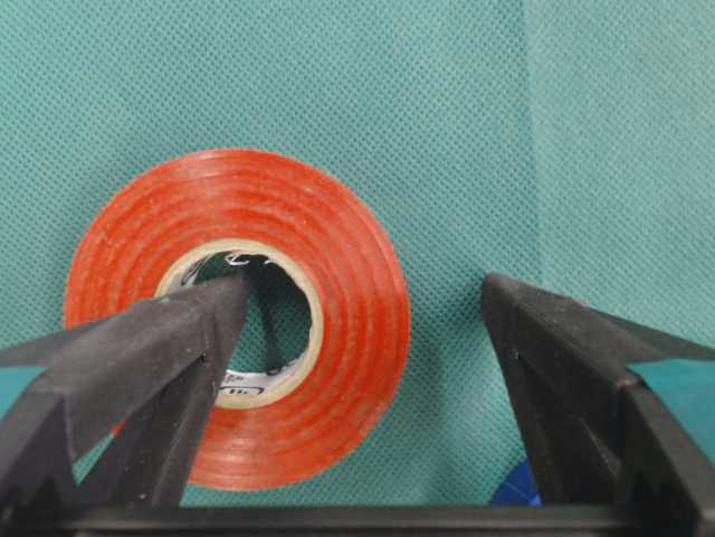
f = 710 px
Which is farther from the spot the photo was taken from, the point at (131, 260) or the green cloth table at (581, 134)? the green cloth table at (581, 134)
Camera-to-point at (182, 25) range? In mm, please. 159 millimeters
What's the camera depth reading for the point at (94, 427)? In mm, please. 95 millimeters
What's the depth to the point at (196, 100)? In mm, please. 161 millimeters
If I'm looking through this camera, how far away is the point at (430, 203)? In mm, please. 163 millimeters
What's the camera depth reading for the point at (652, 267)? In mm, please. 165 millimeters
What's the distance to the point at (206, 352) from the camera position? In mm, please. 142 millimeters
